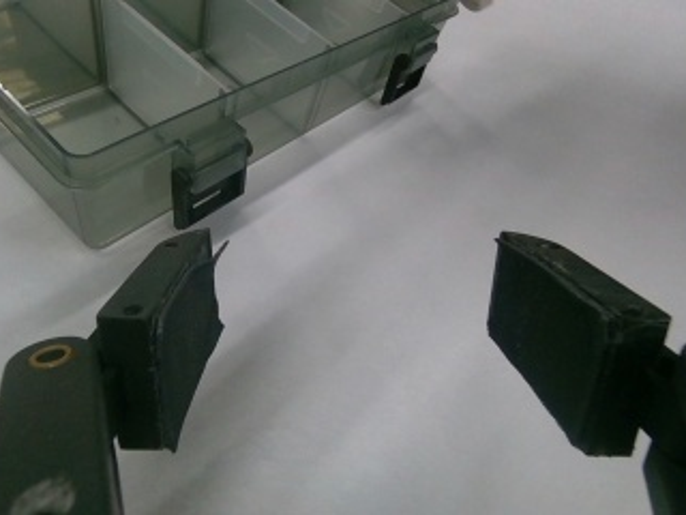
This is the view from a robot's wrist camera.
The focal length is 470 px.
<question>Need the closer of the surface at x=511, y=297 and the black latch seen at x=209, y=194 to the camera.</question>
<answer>I'd say the surface at x=511, y=297.</answer>
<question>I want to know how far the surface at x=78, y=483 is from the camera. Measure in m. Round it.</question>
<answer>Looks like 0.05 m.</answer>
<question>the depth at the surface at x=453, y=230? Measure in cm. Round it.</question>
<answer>It's about 19 cm away.</answer>
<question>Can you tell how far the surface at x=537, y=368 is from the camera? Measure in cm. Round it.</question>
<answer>I'd estimate 8 cm.</answer>
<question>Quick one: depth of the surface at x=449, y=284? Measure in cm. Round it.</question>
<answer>Somewhere near 17 cm.</answer>
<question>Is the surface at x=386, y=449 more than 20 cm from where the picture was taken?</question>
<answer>Nope.</answer>
